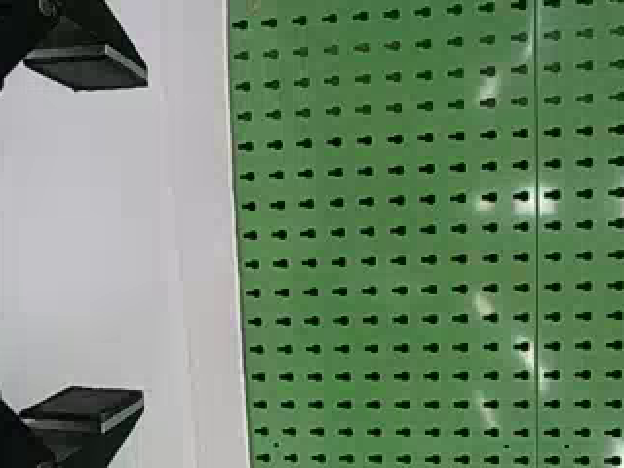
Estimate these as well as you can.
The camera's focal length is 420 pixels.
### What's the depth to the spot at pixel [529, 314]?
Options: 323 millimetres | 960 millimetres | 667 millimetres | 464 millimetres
667 millimetres

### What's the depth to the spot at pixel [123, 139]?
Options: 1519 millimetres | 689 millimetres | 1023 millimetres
689 millimetres

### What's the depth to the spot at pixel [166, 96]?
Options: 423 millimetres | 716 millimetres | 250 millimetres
716 millimetres

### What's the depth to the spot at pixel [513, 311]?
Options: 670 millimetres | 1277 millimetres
670 millimetres

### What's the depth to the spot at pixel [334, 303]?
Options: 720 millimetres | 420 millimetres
720 millimetres

